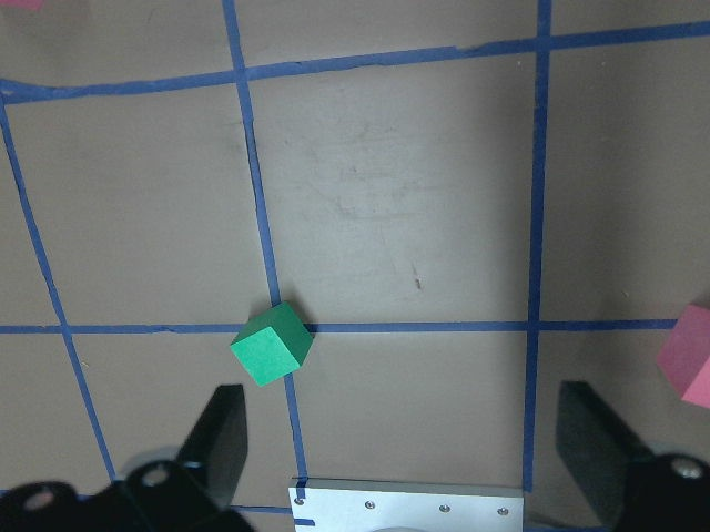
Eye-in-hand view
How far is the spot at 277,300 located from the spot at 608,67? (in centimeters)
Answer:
~34.3 cm
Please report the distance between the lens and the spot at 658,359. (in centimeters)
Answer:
~46.1 cm
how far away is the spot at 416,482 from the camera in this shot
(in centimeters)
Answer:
~56.1 cm
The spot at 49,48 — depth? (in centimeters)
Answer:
~44.3 cm
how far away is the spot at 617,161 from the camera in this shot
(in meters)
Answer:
~0.409 m
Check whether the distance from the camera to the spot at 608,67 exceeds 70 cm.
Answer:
nope
